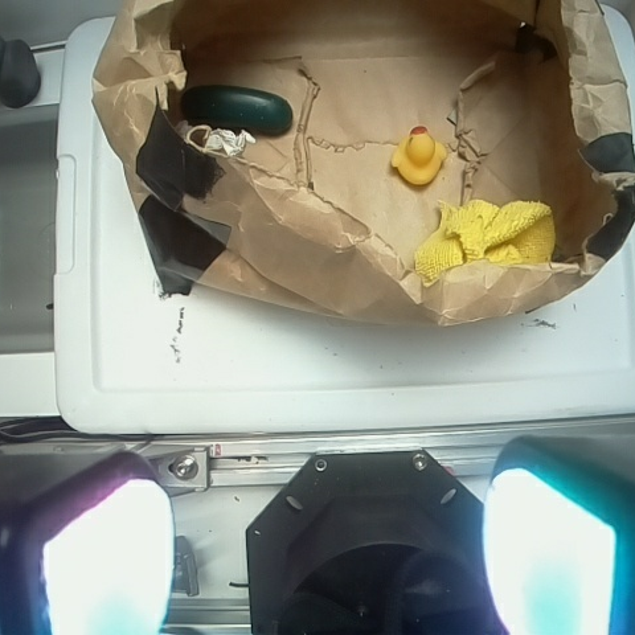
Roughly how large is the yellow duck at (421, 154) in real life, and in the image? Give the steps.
Physical size ≈ 2.9 cm
Opposite edges: (401, 175), (435, 141)
Size in pixels = √((435 − 401)² + (175 − 141)²) = 48 px
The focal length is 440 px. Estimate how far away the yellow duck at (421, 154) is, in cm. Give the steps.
Depth = focal length × physical size / size in pixels = 440 × 2.9 / 48 = 26.6 cm
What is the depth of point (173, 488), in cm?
27.3
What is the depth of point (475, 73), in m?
0.29
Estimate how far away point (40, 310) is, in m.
0.30
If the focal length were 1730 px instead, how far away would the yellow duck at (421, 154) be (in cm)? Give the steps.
Depth = focal length × physical size / size in pixels = 1730 × 2.9 / 48 = 104.5 cm
